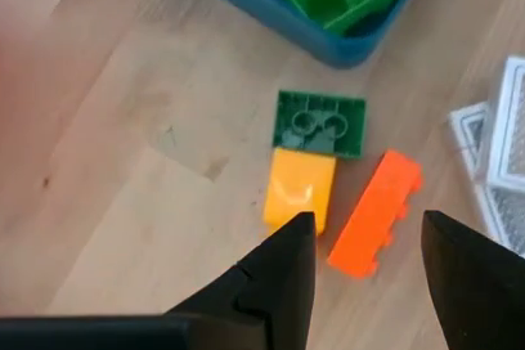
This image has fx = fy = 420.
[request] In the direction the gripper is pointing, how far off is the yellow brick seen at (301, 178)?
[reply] That'd be 3.7in.
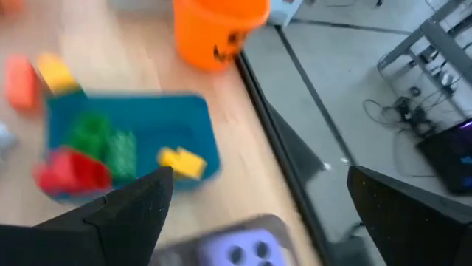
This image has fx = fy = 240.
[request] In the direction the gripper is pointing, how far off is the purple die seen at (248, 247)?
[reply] That'd be 3.5in.
